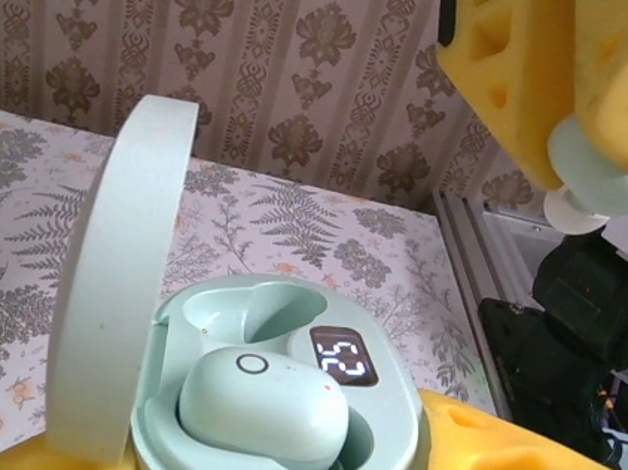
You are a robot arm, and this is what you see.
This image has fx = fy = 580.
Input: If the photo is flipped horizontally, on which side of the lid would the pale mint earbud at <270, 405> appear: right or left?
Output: left
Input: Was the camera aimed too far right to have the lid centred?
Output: yes
